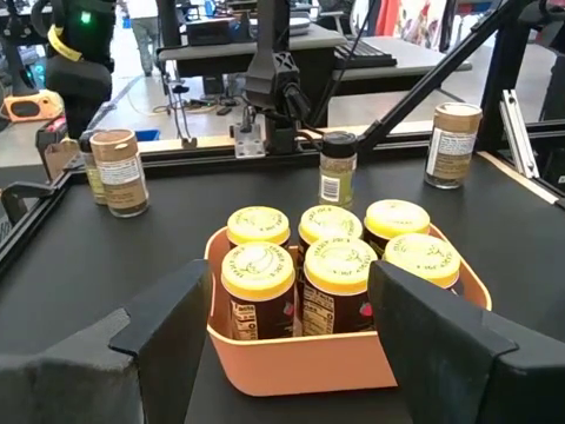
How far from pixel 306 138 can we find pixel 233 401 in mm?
502

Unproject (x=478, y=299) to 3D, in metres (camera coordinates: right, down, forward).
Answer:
(0.139, 0.063, 0.281)

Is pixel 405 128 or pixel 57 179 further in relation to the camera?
pixel 405 128

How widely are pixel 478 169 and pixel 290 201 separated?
0.319 m

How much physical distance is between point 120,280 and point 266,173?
30.5cm

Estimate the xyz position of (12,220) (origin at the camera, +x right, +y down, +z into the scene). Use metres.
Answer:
(-0.415, 0.014, 0.555)

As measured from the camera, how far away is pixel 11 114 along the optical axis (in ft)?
11.666

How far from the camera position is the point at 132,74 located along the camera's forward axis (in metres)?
4.311

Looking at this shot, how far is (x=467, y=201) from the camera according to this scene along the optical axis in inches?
21.49

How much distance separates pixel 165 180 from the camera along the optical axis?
0.619 metres

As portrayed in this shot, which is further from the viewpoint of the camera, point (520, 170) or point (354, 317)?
point (520, 170)

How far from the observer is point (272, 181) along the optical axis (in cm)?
60.8

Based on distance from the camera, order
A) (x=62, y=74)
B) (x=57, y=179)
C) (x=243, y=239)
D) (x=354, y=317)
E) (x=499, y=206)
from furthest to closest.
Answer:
(x=57, y=179) → (x=499, y=206) → (x=62, y=74) → (x=243, y=239) → (x=354, y=317)

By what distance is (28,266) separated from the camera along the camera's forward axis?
43.0 cm

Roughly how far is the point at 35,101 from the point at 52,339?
4.064m

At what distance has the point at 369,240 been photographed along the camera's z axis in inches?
12.44

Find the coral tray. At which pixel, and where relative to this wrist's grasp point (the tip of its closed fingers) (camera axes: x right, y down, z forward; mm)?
(287,365), offset (1, 84, 148)

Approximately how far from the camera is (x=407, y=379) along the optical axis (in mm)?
87
